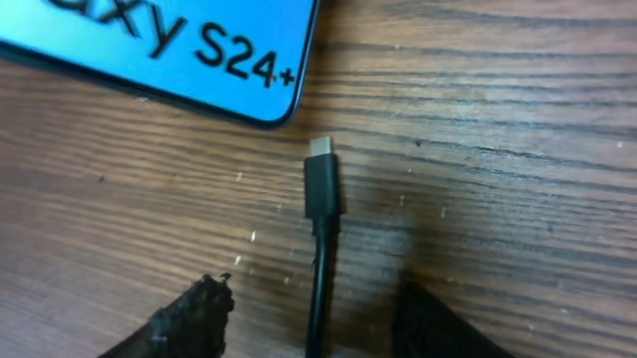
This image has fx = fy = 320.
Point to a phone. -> 150,41
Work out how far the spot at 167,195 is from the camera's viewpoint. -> 131 mm.
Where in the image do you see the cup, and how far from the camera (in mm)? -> No cup in this image.
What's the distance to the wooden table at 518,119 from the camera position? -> 95 mm.
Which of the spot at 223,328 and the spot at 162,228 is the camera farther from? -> The spot at 162,228.
